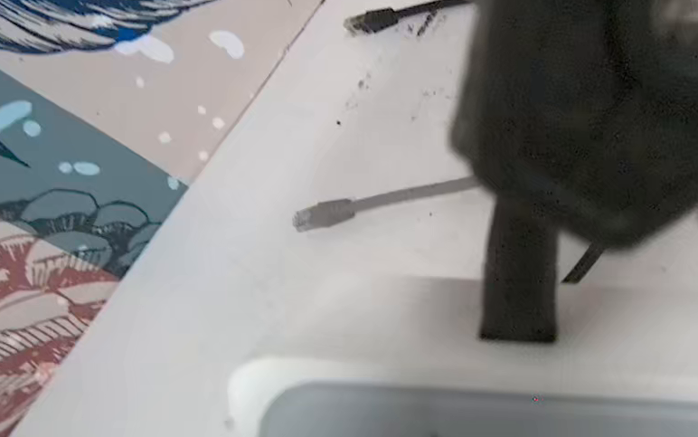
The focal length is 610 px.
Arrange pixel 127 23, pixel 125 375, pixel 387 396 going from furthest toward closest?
pixel 127 23 > pixel 125 375 > pixel 387 396

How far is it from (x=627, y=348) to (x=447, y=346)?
0.064 ft

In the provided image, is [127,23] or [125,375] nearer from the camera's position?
[125,375]

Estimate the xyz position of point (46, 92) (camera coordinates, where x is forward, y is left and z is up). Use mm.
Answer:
(537, 203, 82)

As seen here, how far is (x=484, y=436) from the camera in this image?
60 millimetres

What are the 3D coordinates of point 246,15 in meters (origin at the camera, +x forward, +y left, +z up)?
(0.587, 0.077, 0.161)

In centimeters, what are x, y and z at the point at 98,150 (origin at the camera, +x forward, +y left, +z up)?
(55.9, 18.0, 4.6)

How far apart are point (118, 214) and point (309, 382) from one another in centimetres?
53.7

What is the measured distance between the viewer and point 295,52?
21.64 inches

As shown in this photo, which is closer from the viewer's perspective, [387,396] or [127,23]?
[387,396]

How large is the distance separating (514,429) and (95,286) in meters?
0.559

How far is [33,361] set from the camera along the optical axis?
56.8cm

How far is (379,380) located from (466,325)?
0.012m

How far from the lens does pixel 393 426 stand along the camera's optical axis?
0.063 metres

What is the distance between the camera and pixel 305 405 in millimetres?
65

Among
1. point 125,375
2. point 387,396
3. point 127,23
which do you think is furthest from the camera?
point 127,23

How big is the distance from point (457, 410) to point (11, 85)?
1.742 feet

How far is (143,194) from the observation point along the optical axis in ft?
1.898

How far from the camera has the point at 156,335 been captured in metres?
0.468

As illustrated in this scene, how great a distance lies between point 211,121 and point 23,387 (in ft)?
0.789

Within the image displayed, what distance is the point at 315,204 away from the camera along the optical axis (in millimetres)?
406

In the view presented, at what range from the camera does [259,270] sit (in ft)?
1.410
